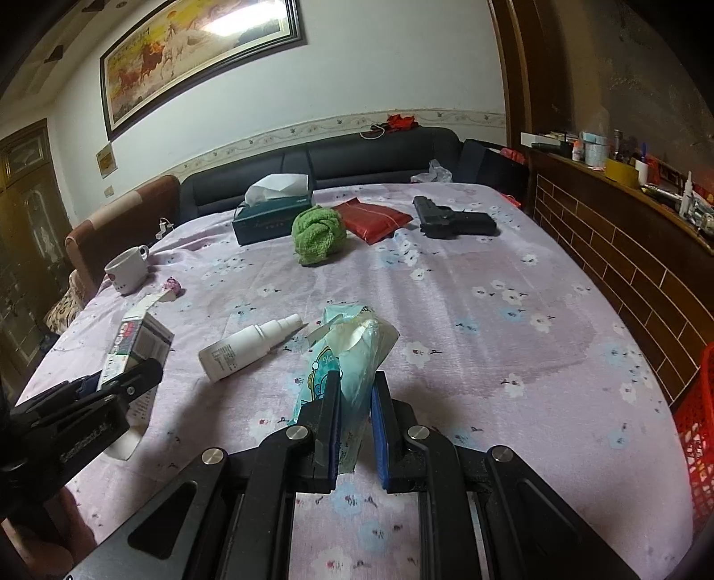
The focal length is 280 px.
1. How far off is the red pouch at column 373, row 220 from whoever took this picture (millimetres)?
406
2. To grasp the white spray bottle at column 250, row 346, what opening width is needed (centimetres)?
3.0
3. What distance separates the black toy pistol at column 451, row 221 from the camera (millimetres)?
368
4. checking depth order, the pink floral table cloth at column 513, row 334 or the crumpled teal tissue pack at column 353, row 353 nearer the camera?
crumpled teal tissue pack
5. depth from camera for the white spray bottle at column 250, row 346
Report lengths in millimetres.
219
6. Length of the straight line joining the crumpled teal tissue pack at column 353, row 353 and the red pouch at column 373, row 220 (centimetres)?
33.7
